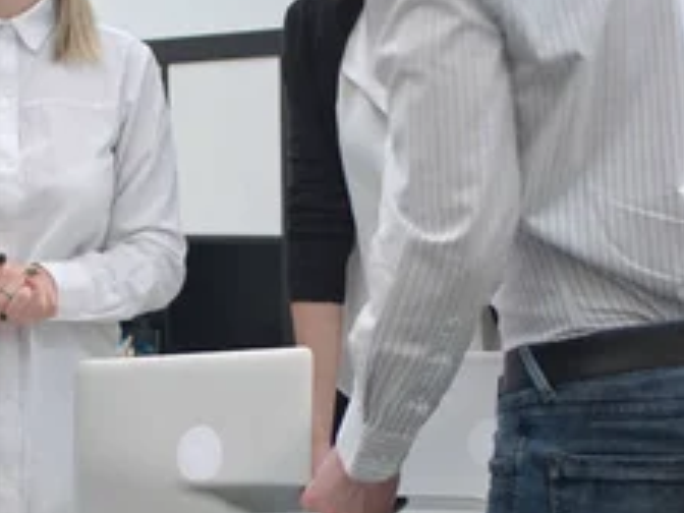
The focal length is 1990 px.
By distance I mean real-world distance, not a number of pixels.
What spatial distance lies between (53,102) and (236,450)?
0.65 m

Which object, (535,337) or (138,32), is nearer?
(535,337)

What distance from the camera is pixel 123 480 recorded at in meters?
2.06

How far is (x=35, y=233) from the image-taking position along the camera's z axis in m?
2.53

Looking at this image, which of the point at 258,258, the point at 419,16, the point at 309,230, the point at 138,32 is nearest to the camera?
the point at 419,16

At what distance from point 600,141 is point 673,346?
0.58 feet

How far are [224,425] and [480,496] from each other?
14.2 inches

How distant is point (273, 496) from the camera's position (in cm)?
220

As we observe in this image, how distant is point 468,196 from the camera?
5.28 feet

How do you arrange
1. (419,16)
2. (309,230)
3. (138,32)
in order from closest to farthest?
(419,16), (309,230), (138,32)

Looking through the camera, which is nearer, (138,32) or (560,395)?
(560,395)

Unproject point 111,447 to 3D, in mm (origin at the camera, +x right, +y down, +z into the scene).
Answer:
(-237, 197, 2039)

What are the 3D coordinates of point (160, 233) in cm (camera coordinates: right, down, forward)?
(-24, -3, 261)

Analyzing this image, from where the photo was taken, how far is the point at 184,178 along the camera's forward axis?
421cm

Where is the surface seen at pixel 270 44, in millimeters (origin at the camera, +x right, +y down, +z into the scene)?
(-147, -435, 4063)

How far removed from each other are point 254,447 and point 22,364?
487mm

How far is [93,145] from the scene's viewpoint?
2565 millimetres

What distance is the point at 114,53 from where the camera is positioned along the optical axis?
265cm

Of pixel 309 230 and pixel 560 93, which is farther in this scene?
pixel 309 230

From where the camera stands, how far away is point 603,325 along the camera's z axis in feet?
5.36

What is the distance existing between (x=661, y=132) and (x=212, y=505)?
2.45ft

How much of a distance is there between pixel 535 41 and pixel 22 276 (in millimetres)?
992

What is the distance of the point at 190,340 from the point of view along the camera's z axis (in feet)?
13.2
